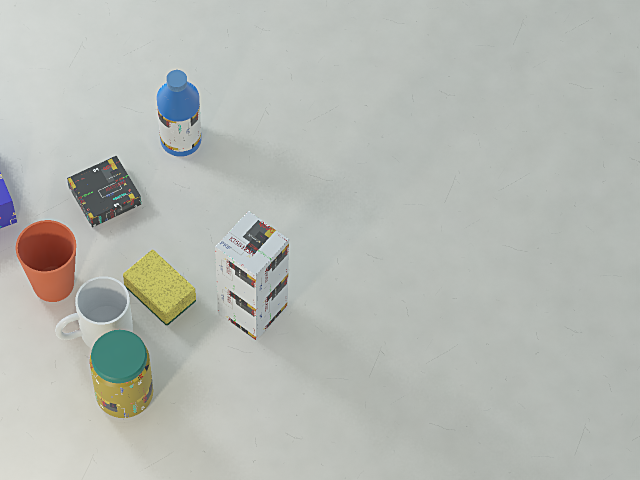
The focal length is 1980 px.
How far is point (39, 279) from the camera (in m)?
2.799
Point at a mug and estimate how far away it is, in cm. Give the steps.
Pixel: (98, 310)
Edge pixels: (56, 327), (128, 299)
Span in pixels = sqrt((128 - 56)^2 + (327 - 299)^2) = 77 px
Physical span: about 11.4 cm
Depth = focal length * physical span / span in pixels = 1980 * 11.4 / 77 = 293.1 cm
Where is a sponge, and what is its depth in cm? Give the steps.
Pixel: (159, 287)
Edge pixels: (135, 264), (184, 310)
Span in pixels = sqrt((184 - 135)^2 + (310 - 264)^2) = 67 px
Physical span: about 9.9 cm
Depth = focal length * physical span / span in pixels = 1980 * 9.9 / 67 = 292.6 cm
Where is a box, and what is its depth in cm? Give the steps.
Pixel: (104, 191)
Edge pixels: (78, 203), (130, 179)
Span in pixels = sqrt((130 - 78)^2 + (203 - 179)^2) = 57 px
Physical span: about 8.5 cm
Depth = focal length * physical span / span in pixels = 1980 * 8.5 / 57 = 295.3 cm
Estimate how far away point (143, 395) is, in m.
2.756
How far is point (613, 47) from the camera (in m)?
3.120
